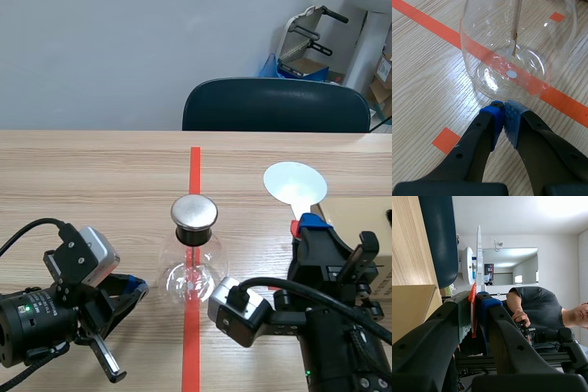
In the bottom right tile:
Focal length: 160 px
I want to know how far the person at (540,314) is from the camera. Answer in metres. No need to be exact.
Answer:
1.1
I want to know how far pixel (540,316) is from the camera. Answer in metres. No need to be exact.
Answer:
1.1
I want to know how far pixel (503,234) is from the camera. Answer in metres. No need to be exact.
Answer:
2.5
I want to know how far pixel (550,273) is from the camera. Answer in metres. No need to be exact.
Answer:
2.5
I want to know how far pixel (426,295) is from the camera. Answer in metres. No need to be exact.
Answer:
0.2
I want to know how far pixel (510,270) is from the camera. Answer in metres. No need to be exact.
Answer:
2.8
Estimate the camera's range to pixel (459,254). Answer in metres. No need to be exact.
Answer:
2.4
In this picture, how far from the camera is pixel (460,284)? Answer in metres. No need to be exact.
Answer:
2.4
